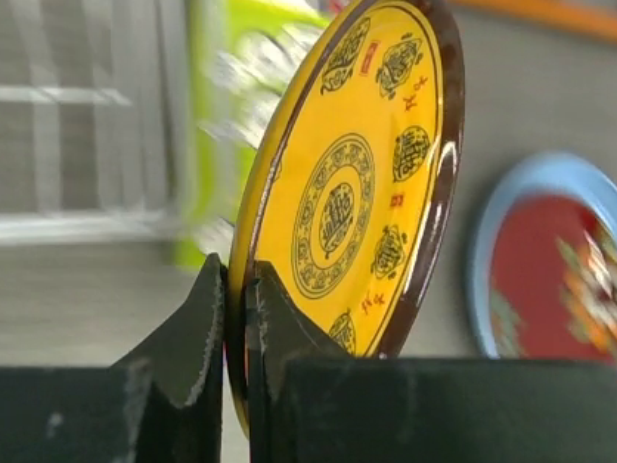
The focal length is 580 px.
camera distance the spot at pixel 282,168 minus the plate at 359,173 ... -4.0 cm
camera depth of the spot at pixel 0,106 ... 27.8 cm
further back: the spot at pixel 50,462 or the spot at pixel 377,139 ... the spot at pixel 377,139
